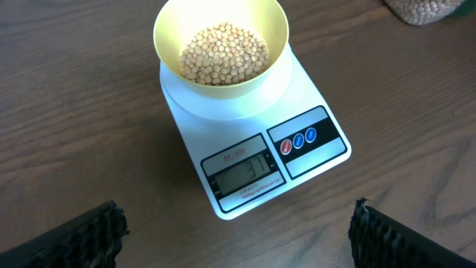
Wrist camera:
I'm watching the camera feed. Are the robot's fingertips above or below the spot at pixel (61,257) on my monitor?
above
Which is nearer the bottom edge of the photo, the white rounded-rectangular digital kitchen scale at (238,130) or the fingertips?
the fingertips
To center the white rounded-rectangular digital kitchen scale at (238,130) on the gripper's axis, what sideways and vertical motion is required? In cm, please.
left 0.1; down 3.1
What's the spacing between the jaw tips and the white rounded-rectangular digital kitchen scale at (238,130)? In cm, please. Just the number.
15.2
